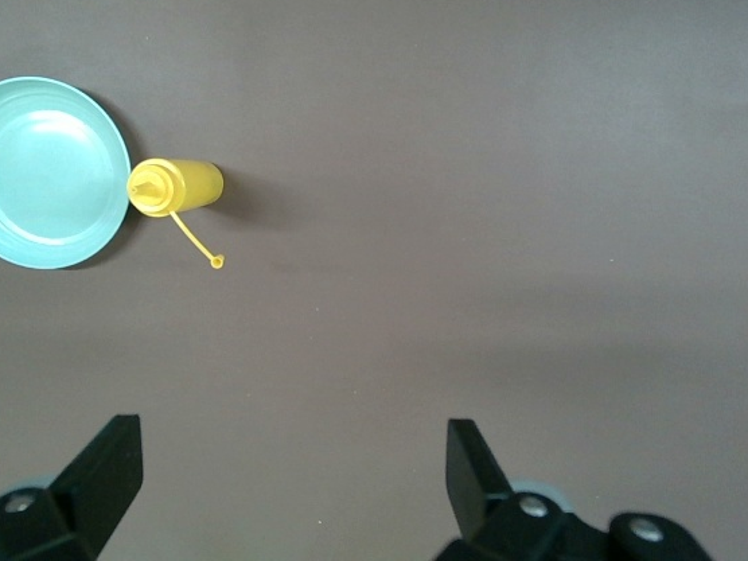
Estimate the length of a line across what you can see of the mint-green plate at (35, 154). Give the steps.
True span ≈ 19.9 cm
Opposite edges: (36, 77), (36, 268)
Apparent span = 268 − 77 = 191 px
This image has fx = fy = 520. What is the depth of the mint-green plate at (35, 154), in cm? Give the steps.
Depth = focal length × true span / apparent span = 520 × 19.9 / 191 = 54.2 cm
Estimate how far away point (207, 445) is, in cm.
60.6
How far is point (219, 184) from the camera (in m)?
0.54
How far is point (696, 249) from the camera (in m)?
0.55
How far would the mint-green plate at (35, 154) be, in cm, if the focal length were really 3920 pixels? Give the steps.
Depth = focal length × true span / apparent span = 3920 × 19.9 / 191 = 408.4 cm
